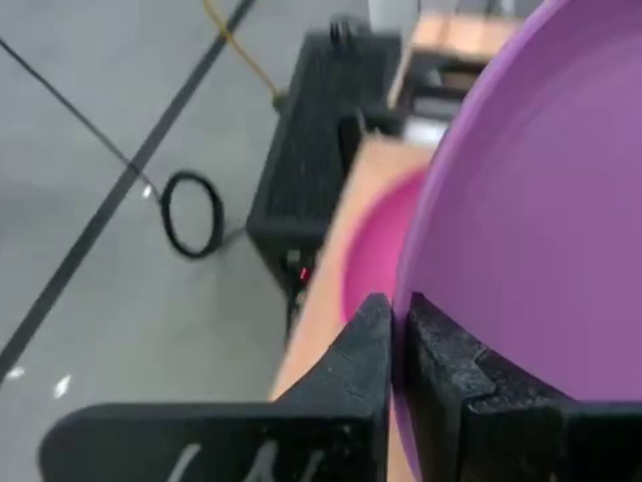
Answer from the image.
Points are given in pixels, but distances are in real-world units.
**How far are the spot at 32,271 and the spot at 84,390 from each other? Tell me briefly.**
Best guess: 50.6cm.

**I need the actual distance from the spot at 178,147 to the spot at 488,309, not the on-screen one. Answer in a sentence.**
I'd say 175.4cm.

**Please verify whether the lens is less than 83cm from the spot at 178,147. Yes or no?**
no

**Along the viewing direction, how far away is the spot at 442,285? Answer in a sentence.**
The depth is 11.6cm.

